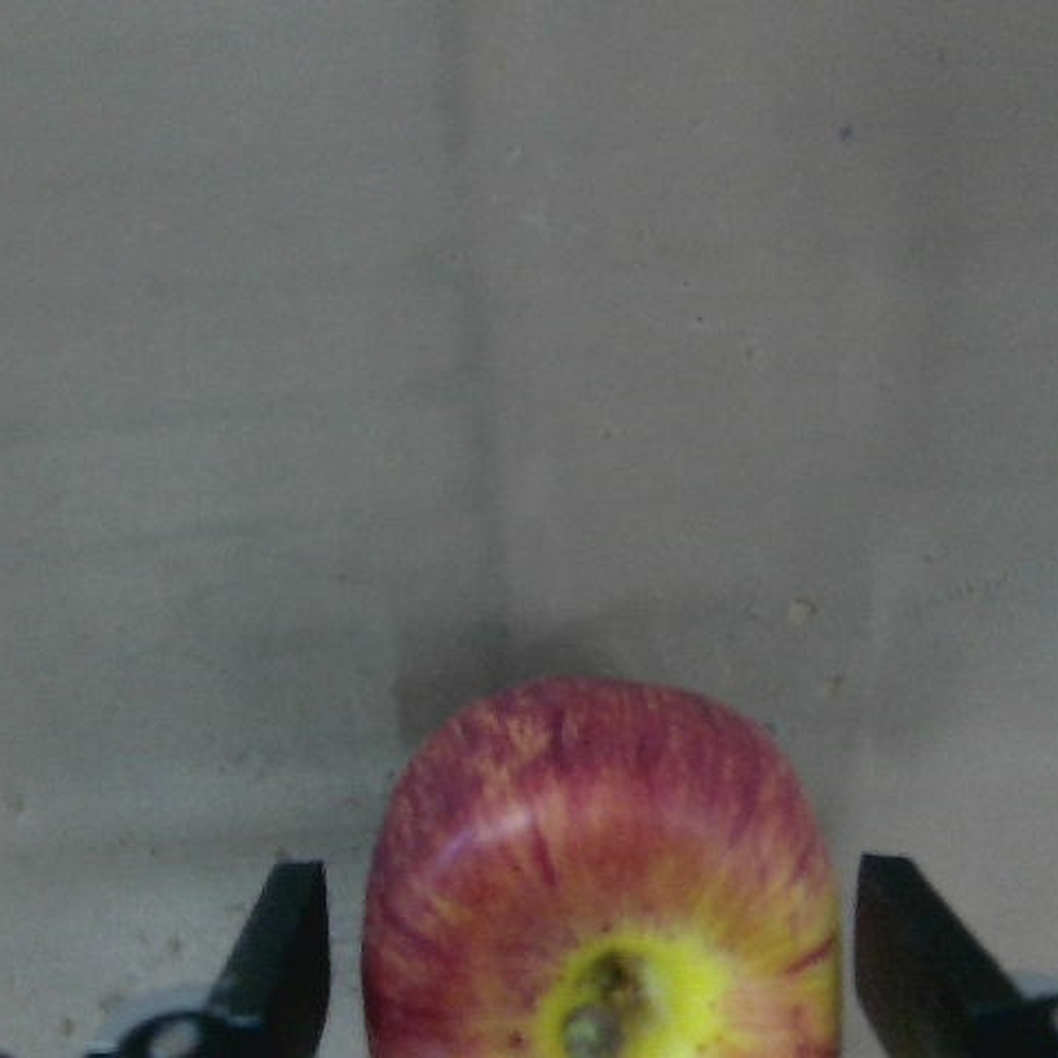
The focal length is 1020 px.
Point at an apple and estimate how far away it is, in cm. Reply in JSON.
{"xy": [602, 882], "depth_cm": 11.9}
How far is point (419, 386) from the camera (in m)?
0.170
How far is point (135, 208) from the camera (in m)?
0.168
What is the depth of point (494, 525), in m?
0.172
